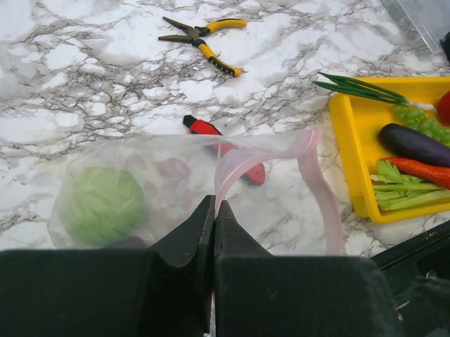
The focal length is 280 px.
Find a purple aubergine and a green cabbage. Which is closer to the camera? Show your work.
Purple aubergine: pixel (405, 142), depth ≈ 48.7 cm
Green cabbage: pixel (102, 207), depth ≈ 31.4 cm
Depths: 31.4 < 48.7
Closer to the camera: green cabbage
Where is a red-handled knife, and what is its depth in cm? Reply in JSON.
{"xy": [199, 126], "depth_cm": 42.7}
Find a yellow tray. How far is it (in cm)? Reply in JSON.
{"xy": [370, 117], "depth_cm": 53.2}
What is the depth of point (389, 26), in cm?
60.8
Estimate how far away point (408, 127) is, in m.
0.497
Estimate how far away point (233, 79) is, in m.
0.478
